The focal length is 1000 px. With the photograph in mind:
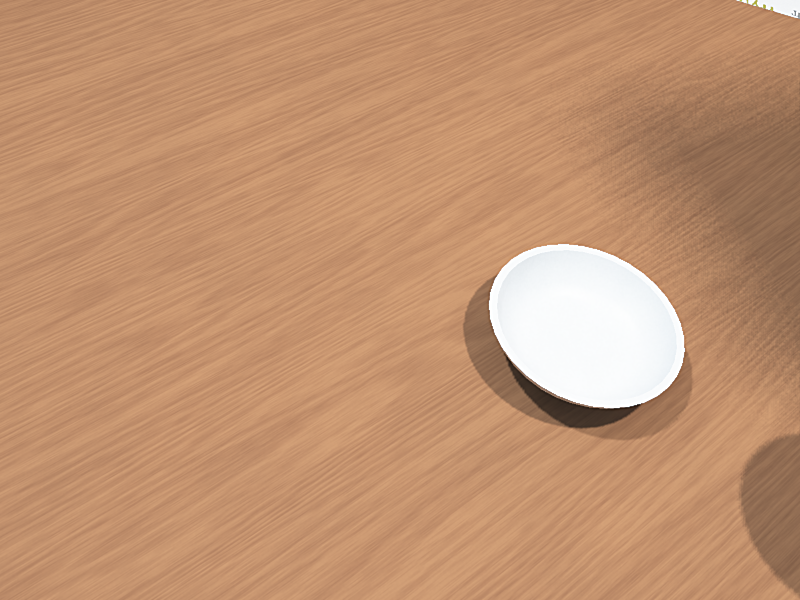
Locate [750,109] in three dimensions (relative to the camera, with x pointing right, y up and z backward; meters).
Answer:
(0.182, 0.099, -0.519)

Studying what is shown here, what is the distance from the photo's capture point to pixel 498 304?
1.258ft

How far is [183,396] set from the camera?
0.352 metres

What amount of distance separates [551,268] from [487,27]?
0.567ft

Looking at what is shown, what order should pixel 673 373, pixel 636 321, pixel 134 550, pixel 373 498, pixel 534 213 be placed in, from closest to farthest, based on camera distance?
pixel 134 550
pixel 373 498
pixel 673 373
pixel 636 321
pixel 534 213

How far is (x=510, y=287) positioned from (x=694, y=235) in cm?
10.9

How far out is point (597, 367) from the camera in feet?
1.279

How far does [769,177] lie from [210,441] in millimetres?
304

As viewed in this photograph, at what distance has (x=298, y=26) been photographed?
49.2 cm

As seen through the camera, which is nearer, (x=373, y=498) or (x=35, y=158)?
(x=373, y=498)

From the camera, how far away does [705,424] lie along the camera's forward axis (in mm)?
388

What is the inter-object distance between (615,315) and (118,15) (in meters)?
0.269

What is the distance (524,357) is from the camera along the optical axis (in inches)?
15.15

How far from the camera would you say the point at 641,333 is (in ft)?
1.313

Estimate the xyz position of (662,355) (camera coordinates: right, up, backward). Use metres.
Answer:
(0.102, -0.022, -0.388)

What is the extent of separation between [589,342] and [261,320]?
0.129m

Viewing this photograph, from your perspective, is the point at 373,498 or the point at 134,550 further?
the point at 373,498

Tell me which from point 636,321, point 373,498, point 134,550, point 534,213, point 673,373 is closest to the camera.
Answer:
point 134,550

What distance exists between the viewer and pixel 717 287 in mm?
435

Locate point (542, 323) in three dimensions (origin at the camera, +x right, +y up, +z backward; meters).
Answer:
(0.057, -0.009, -0.398)

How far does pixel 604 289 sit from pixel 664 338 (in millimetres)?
33

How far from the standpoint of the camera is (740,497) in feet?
1.213

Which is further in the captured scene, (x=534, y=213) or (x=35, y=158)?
(x=534, y=213)
